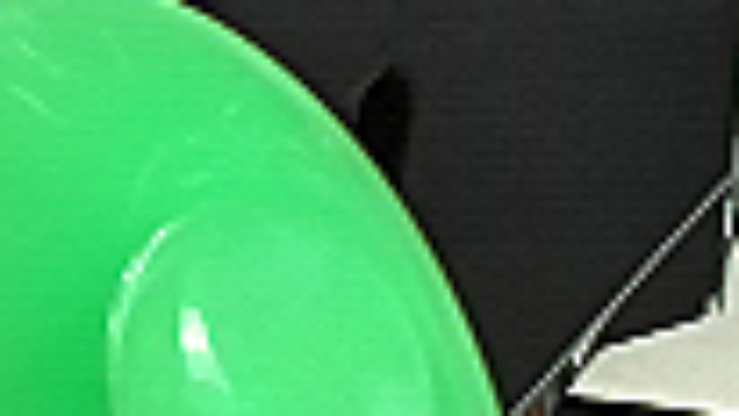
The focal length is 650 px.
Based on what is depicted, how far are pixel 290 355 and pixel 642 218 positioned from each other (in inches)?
10.65

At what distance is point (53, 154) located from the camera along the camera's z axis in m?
0.17

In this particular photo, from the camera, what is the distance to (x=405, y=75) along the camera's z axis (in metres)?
0.43

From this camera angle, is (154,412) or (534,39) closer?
(154,412)

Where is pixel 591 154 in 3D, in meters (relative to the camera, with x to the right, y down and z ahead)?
(0.132, -0.032, 0.387)

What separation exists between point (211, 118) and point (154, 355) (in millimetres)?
72

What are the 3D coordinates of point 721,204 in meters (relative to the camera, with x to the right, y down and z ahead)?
(0.200, -0.002, 0.366)

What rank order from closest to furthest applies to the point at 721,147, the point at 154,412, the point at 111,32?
the point at 111,32
the point at 154,412
the point at 721,147

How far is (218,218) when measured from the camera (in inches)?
6.85

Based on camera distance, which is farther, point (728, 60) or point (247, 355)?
point (728, 60)

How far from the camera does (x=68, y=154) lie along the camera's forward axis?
0.17 meters

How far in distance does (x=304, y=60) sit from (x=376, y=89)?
8.9 cm

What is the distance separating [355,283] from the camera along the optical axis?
0.506 feet

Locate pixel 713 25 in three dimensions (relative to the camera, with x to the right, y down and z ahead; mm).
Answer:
(205, -109, 389)

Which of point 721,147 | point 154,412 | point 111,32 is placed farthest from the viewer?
point 721,147

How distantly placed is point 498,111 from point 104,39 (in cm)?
29.8

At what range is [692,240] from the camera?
1.197ft

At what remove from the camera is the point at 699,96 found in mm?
380

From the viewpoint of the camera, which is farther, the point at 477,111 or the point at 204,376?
the point at 477,111

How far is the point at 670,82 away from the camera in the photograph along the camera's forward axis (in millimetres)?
387

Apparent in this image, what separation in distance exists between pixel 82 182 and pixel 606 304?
28.3 centimetres

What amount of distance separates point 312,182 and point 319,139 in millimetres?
32

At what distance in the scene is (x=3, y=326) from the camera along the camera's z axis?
0.591ft
